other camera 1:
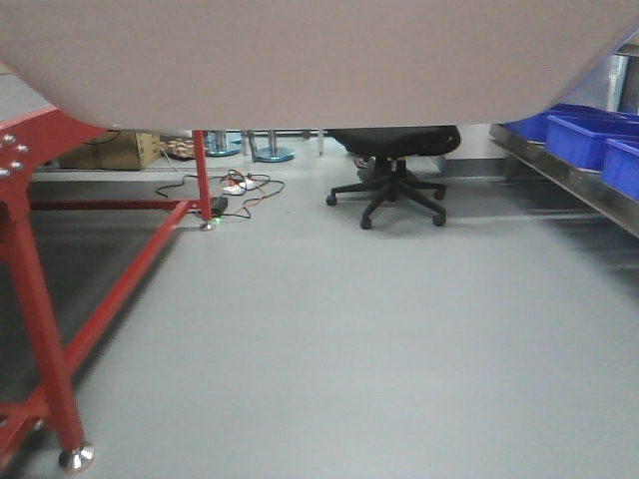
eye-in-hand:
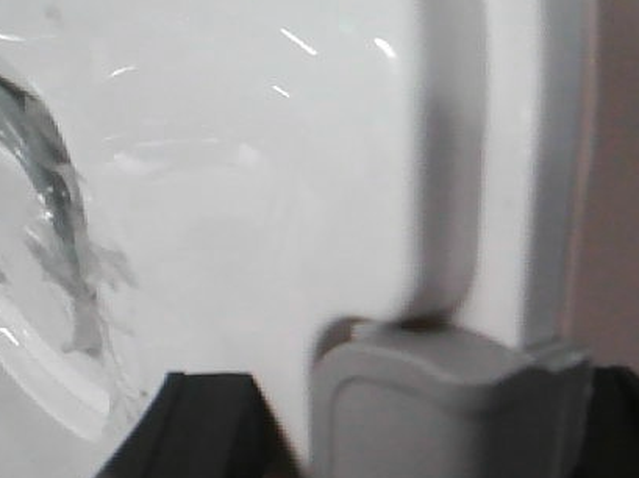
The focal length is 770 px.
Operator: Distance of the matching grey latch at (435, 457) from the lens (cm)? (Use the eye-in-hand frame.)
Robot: The matching grey latch at (435, 457) sits about 8.5 centimeters away.
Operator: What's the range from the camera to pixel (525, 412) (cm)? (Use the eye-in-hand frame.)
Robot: Somewhere near 8.3 centimeters.
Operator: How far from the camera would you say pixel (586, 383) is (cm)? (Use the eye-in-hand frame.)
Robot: The depth is 9.0 centimeters.
